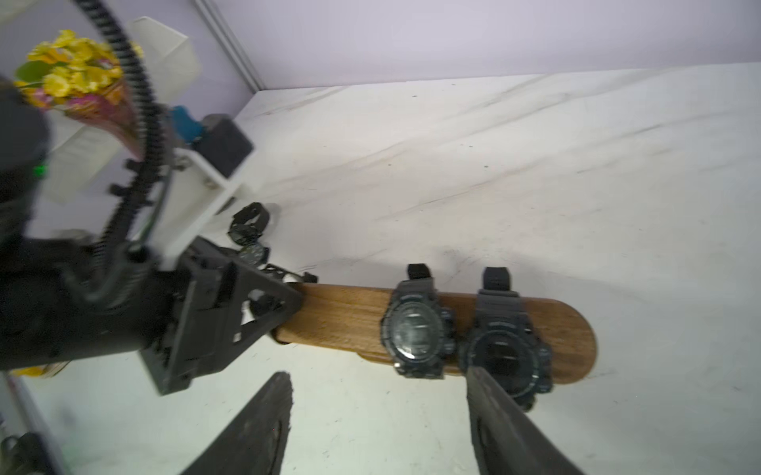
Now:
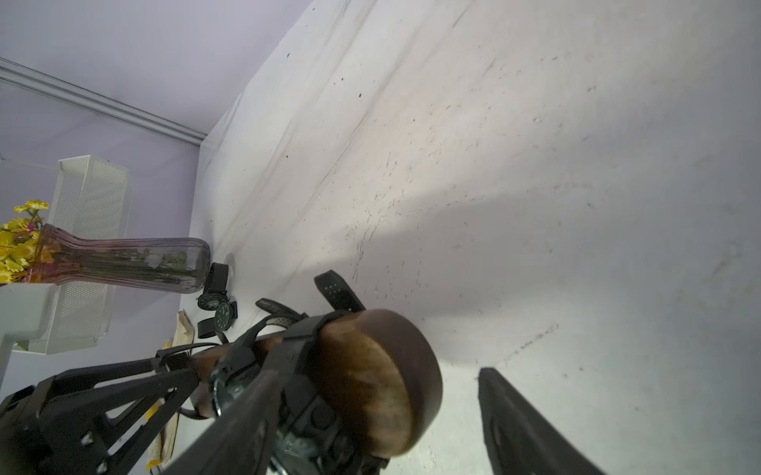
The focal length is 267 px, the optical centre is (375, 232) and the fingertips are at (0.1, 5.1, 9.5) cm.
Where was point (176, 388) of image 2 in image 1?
[284, 302]
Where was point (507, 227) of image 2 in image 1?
[591, 302]
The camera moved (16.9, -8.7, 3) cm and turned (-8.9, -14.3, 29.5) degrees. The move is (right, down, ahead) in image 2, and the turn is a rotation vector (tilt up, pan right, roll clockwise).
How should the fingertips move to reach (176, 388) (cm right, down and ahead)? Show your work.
Match in image 1: (284, 302)
Lens distortion: small
Without the rotation = (284, 302) rotated by (8.9, 14.3, -29.5) degrees = (385, 276)
Shift in x = 385 - 176 = 209 px
Pixels from centre = 385 - 375 = 10 px
Depth = (focal length * move right - pixels from centre * move ahead) / shift = (267 * 16.9 - 10 * 3) / 209 = (4512.3 - 30) / 209 = 4482.3 / 209 = 21.4 cm
Right of the camera ≈ -16.1 cm
Down from the camera ≈ 11.8 cm
Offset = (right, down, depth) - fingertips = (-16.1, 11.8, 21.4) - (0.1, 5.1, 9.5) = (-16.2, 6.7, 11.9) cm
Between the fingers? no
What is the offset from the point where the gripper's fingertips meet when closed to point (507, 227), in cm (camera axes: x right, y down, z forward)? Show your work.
Match in image 1: (591, 302)
Lens distortion: small
Without the rotation = (591, 302) rotated by (8.9, 14.3, -29.5) degrees = (730, 105)
Shift in x = 730 - 507 = 223 px
Pixels from centre = 730 - 375 = 355 px
Depth = (focal length * move right - pixels from centre * move ahead) / shift = (267 * 16.9 - 355 * 3) / 223 = (4512.3 - 1065) / 223 = 3447.3 / 223 = 15.5 cm
Right of the camera = (x - centre x) * depth / focal length = (507 - 375) * 15.5 / 267 = 7.7 cm
Down from the camera = (y - centre y) * depth / focal length = (227 - 232) * 15.5 / 267 = -0.3 cm
Offset = (right, down, depth) - fingertips = (7.7, -0.3, 15.5) - (0.1, 5.1, 9.5) = (7.6, -5.4, 6.0) cm
Between the fingers? no
